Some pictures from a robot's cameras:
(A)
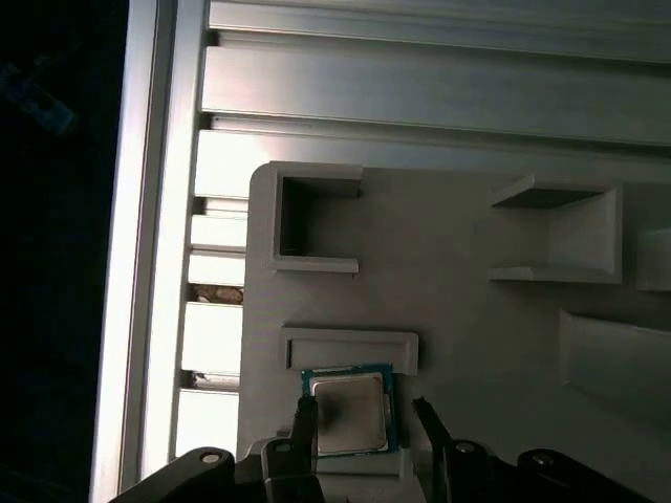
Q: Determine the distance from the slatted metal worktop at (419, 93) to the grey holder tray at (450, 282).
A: 8.9 centimeters.
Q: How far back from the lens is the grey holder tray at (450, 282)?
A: 18.3 centimeters.
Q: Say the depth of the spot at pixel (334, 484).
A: 18.1 centimeters.
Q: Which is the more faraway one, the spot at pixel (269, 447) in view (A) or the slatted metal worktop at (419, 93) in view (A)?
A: The slatted metal worktop at (419, 93) in view (A).
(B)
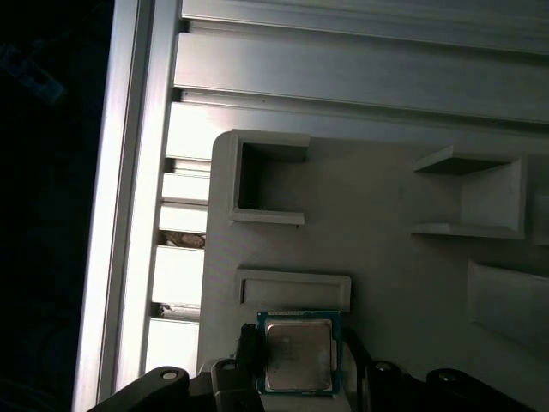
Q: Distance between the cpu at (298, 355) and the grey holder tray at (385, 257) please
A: 6.9 centimeters.
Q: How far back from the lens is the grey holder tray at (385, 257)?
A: 17.9 centimeters.
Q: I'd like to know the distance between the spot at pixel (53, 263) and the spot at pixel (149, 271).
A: 103.0 centimeters.
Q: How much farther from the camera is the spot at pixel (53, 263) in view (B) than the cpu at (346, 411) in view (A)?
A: 85.1 centimeters.
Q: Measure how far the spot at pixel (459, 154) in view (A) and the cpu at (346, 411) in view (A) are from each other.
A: 12.5 centimeters.
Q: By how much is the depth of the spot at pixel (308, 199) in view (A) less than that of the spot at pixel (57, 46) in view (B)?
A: 84.5 centimeters.
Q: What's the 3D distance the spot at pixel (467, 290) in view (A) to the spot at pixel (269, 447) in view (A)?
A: 11.2 centimeters.
